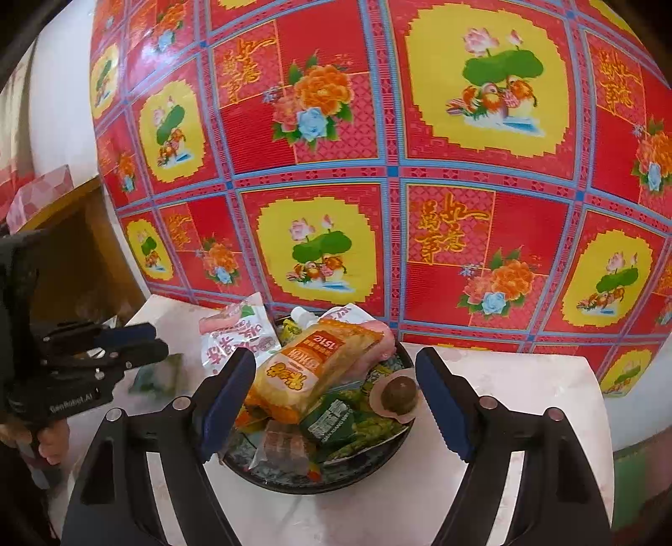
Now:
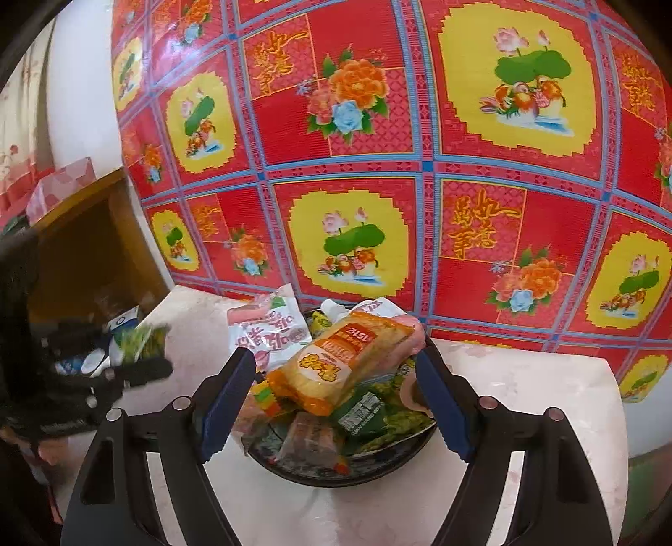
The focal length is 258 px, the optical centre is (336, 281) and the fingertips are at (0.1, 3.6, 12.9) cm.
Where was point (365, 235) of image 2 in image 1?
[332, 242]
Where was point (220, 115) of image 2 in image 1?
[190, 124]
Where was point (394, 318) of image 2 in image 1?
[363, 324]
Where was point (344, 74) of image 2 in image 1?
[309, 81]
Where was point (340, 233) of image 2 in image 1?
[307, 241]
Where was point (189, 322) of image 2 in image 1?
[164, 332]
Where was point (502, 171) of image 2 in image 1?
[470, 174]
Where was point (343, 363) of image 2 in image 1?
[310, 371]
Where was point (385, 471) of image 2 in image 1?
[359, 477]
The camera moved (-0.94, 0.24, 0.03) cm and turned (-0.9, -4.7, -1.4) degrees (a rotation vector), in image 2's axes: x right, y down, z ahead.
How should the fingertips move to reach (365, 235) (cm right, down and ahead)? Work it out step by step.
Match in image 1: (332, 242)
Lens distortion: small
Corrected for the turn = (332, 242) rotated by (0.9, 4.7, 1.4) degrees = (354, 238)
Disparity in x = 354 - 365 = -11 px
Pixels from centre = 354 - 336 = 18 px
Depth = (focal length × move right - pixels from centre × move ahead) / disparity = (258 × (-0.94) - 18 × 0.03) / (-11) = (-242.52 - 0.54) / (-11) = -243.06 / (-11) = 22.1 cm
Right of the camera = (x - centre x) × depth / focal length = (365 - 336) × 22.1 / 258 = 2.5 cm
Down from the camera = (y - centre y) × depth / focal length = (235 - 281) × 22.1 / 258 = -3.9 cm
Offset = (right, down, depth) - fingertips = (2.5, -3.9, 22.1) - (0.1, 3.6, 12.9) = (2.4, -7.5, 9.2) cm
Between the fingers? no
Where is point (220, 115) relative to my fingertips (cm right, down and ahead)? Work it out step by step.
Match in image 1: (190, 124)
Lens distortion: too large to triangulate
Estimated depth ≈ 19.0 cm
Right of the camera ≈ -11.0 cm
Down from the camera ≈ -15.8 cm
Offset = (right, down, depth) - fingertips = (-11.0, -15.8, 19.0) - (0.1, 3.6, 12.9) = (-11.1, -19.4, 6.1) cm
Between the fingers? no
